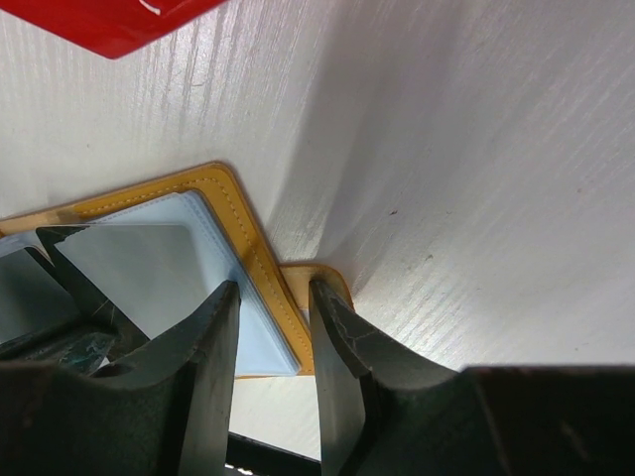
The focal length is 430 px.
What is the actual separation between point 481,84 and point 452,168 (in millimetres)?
23

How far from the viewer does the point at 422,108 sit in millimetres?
110

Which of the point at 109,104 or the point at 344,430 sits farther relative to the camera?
the point at 109,104

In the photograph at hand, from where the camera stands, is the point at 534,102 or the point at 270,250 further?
the point at 270,250

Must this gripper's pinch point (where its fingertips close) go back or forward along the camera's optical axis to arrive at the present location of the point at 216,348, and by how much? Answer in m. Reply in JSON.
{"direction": "back", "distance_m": 0.050}

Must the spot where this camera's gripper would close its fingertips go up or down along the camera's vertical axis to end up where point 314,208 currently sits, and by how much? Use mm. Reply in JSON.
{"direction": "up", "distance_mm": 26}

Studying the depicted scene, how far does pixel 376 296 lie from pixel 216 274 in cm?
5.7

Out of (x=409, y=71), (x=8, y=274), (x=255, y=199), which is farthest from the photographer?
(x=8, y=274)

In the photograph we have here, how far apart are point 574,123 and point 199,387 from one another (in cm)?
10.5

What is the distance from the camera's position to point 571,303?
0.145 meters

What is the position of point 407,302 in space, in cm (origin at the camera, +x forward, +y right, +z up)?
(15.3, 3.1, -2.3)

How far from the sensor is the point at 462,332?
15.9 centimetres

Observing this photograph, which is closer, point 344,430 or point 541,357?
point 344,430

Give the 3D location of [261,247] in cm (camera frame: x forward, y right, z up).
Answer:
(14.5, -1.9, -0.3)

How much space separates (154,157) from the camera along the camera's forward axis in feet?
0.418

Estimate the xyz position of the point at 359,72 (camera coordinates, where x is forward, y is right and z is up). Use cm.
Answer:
(10.6, 1.0, 4.0)

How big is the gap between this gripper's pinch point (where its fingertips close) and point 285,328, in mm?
29

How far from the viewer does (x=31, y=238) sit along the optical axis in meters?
0.151

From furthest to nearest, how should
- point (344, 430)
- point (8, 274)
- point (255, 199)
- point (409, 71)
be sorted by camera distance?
point (8, 274) → point (255, 199) → point (409, 71) → point (344, 430)

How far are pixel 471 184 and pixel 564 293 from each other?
0.052 m

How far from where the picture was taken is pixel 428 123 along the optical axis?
0.370ft

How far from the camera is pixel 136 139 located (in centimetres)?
12.4

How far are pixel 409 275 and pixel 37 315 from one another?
0.152 m

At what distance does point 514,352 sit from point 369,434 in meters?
0.120

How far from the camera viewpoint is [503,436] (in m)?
0.033

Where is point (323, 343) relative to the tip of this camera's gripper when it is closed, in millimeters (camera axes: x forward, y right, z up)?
(-32, 17, -11)

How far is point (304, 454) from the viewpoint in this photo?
0.241 meters
